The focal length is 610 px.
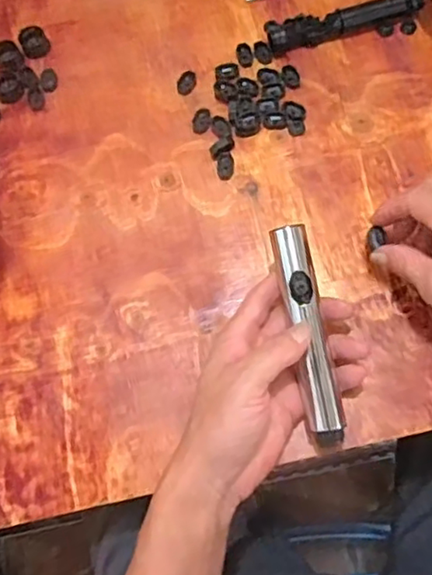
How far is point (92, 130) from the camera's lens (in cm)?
53.3

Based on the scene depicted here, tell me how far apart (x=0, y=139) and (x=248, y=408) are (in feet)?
1.083

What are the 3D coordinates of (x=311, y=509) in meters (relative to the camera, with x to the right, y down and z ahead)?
(0.157, 0.359, 1.028)

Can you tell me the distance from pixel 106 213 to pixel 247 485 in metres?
0.240

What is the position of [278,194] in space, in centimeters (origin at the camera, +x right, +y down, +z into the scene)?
(5.2, -7.8, 50.2)

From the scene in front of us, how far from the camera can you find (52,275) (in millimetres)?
500

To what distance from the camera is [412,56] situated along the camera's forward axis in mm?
530

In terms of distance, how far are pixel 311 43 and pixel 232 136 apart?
119 millimetres

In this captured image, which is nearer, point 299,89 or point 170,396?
point 170,396

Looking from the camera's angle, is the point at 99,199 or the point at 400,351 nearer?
the point at 400,351

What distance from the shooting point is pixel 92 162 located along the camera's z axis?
0.525 m

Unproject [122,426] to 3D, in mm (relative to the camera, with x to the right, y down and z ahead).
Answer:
(-68, 100, 463)

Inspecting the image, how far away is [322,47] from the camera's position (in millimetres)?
539

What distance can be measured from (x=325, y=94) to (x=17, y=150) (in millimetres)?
274

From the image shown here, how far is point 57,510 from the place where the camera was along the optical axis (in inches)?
17.76

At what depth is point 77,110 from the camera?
0.539 metres

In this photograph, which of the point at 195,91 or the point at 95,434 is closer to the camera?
the point at 95,434

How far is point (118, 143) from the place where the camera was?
0.527 m

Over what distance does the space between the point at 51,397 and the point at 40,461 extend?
45 mm

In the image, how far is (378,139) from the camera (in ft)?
1.672

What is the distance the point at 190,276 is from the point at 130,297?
4.9cm
